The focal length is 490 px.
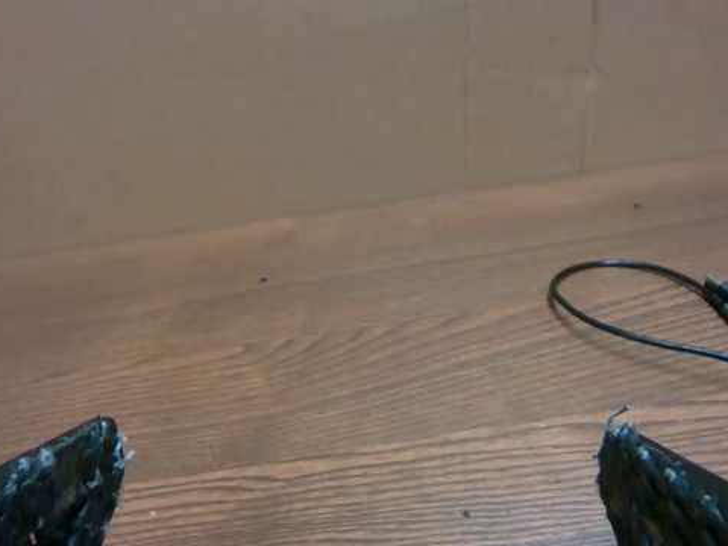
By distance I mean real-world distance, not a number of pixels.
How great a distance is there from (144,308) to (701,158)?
2.213ft

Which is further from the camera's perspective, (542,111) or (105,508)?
(542,111)

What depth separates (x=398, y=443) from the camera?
0.978ft

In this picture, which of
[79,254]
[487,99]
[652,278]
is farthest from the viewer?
[79,254]

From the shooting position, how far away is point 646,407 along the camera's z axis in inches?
11.65

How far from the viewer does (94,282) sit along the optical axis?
533mm

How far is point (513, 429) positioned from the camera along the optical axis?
296 millimetres

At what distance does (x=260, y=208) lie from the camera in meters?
0.61

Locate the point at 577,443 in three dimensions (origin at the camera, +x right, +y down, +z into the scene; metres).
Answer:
(0.122, 0.098, 0.280)

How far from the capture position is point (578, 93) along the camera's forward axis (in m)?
0.57

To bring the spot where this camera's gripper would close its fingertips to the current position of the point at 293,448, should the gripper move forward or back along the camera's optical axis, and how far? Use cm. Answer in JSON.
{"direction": "forward", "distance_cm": 21.0}

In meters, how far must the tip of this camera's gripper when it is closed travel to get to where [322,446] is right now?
0.22

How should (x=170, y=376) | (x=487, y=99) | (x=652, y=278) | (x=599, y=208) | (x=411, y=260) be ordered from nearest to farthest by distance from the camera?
(x=170, y=376) < (x=652, y=278) < (x=411, y=260) < (x=599, y=208) < (x=487, y=99)

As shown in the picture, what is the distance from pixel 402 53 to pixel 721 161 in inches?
16.24

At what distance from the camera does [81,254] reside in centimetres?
60.7

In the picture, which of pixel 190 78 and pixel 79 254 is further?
pixel 79 254

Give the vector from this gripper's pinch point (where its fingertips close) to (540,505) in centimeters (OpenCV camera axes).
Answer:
(9.1, 8.6, 15.7)

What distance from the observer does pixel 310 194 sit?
0.61m

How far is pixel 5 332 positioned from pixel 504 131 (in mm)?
571

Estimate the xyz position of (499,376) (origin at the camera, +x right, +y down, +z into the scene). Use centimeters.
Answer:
(9.2, 7.1, 33.5)

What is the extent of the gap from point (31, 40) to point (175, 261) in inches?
10.64

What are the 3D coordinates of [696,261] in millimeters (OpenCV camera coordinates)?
(287, -10, 419)

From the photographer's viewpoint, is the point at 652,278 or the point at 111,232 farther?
the point at 111,232

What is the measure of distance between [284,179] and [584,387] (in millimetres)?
414

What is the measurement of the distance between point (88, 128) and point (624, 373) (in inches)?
22.97

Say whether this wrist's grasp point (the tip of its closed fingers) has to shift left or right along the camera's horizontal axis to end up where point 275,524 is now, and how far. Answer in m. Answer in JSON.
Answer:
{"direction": "left", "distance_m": 0.048}

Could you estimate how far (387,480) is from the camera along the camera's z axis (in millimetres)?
277
